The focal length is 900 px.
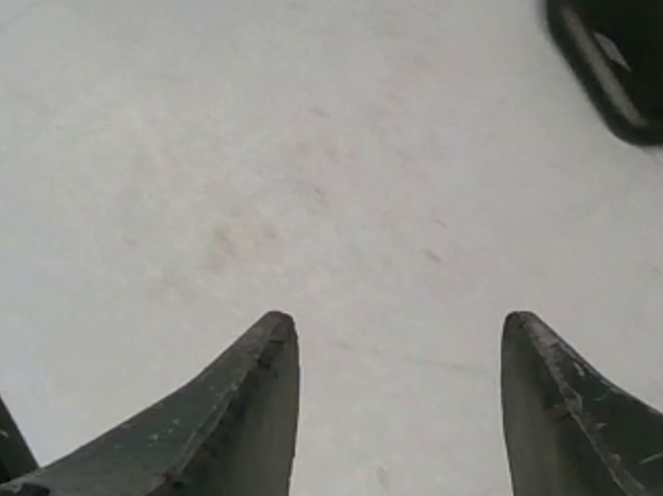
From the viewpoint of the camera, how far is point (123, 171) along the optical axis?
1.042 ft

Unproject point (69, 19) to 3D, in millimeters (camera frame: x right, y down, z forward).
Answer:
(-91, -81, 319)

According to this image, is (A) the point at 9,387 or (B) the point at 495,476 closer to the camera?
(B) the point at 495,476

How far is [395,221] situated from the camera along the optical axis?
11.42 inches

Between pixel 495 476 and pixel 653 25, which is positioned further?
pixel 495 476

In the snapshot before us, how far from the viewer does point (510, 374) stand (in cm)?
13.6

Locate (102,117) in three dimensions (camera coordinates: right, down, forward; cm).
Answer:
(-7.9, -4.6, 31.8)

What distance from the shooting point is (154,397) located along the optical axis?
321 mm

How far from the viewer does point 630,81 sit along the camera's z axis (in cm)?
24.6

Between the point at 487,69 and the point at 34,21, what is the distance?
0.16 meters

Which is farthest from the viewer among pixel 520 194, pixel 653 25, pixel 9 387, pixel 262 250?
pixel 9 387

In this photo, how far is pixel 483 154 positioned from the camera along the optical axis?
11.02 inches

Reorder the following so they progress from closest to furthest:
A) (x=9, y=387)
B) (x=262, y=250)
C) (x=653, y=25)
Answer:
1. (x=653, y=25)
2. (x=262, y=250)
3. (x=9, y=387)

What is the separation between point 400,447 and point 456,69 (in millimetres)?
124

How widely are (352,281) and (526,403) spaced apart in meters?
0.18

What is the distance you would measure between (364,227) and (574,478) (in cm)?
21.1

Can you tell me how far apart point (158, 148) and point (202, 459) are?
0.24 meters

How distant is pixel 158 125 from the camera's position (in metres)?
0.31

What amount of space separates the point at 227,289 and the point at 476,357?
88 mm

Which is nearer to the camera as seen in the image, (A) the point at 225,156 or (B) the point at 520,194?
(B) the point at 520,194

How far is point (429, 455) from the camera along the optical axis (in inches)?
11.54

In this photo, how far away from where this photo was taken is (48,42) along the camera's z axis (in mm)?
323

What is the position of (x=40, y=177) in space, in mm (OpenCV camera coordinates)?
(-103, -26, 328)
